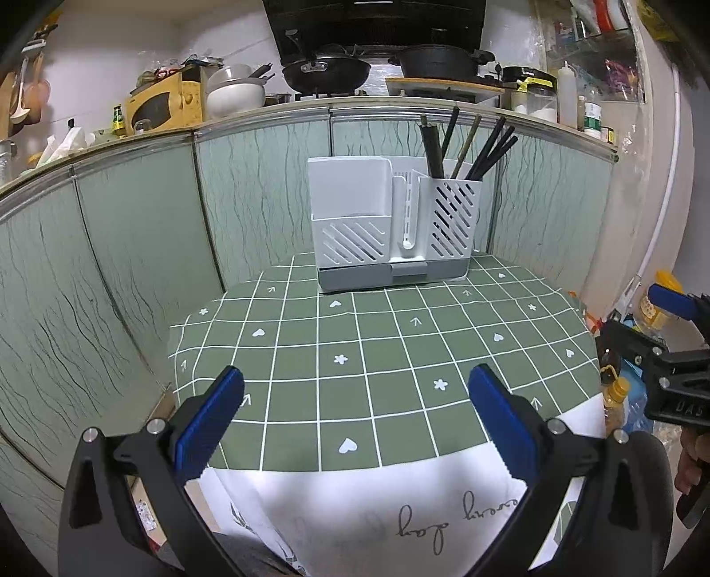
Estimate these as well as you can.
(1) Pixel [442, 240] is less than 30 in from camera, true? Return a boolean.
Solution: true
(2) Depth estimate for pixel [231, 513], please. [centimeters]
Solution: It's 14.4 cm away.
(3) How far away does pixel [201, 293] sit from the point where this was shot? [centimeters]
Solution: 83.5 cm, roughly.
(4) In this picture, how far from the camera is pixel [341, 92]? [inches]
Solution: I'd say 31.8 in.
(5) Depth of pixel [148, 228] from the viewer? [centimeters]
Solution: 55.9 cm from the camera.
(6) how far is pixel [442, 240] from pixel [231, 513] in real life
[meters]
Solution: Around 0.406 m.
